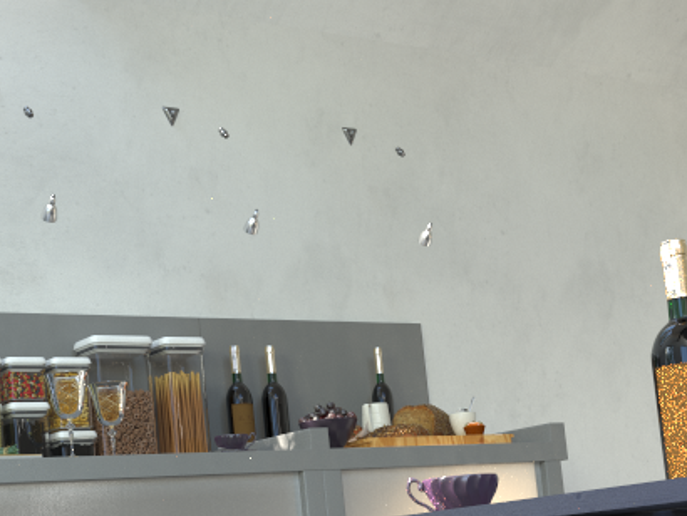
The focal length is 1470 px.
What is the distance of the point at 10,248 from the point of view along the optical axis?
3.73 meters

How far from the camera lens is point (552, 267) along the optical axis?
482 cm

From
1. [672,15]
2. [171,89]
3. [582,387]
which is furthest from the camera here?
[672,15]

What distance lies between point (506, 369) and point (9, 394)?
1721mm

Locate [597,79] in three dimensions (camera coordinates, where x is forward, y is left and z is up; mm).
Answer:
(5134, -871, 600)

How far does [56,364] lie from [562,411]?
181 cm

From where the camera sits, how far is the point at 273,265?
4.19 metres

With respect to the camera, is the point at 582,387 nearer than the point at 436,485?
No

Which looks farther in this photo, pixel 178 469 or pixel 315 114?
pixel 315 114

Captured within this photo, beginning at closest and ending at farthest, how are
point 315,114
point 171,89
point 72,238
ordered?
point 72,238
point 171,89
point 315,114

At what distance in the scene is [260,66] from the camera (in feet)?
14.2

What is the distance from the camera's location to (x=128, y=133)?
401cm

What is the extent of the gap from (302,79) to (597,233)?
121 cm

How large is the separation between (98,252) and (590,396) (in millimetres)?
1772

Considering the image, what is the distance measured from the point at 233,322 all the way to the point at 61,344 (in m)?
0.53

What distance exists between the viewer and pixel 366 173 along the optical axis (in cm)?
446

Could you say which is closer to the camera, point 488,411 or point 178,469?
point 178,469

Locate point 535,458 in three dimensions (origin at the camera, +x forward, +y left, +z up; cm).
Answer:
(383, -50, -53)

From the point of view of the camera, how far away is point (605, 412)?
4.80 meters

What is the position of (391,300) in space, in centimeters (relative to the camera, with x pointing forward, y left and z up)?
(440, -14, -13)

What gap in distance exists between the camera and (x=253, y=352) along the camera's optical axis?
160 inches

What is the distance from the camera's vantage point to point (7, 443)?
3.50m

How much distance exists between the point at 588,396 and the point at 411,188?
91 cm
